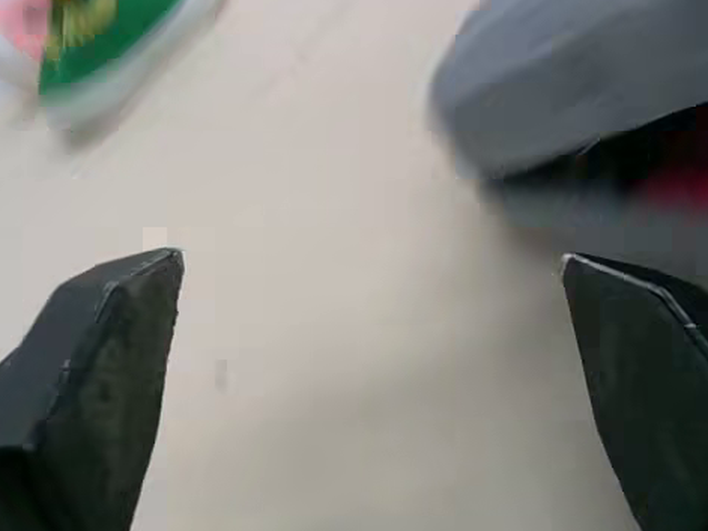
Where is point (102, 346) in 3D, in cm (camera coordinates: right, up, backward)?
(-2.8, -0.9, -6.5)

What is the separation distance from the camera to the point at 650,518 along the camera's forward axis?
0.233ft

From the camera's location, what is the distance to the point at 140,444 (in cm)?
7.7

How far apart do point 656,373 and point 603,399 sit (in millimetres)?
15

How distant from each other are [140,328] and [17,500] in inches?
1.02

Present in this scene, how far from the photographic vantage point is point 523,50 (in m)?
0.097

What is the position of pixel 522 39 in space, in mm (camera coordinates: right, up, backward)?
(27, 36, -95)

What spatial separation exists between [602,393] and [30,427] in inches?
2.87

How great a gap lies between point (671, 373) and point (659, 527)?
0.064 feet

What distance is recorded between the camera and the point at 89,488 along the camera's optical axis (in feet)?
0.206

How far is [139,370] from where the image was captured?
76 millimetres

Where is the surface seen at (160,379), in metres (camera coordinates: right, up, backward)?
(-0.028, -0.017, -0.086)

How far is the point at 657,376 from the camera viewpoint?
6.9 centimetres

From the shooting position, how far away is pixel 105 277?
0.075m

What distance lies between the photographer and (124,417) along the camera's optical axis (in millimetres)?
71

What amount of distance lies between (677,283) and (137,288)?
68 mm

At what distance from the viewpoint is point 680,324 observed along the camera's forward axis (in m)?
0.066
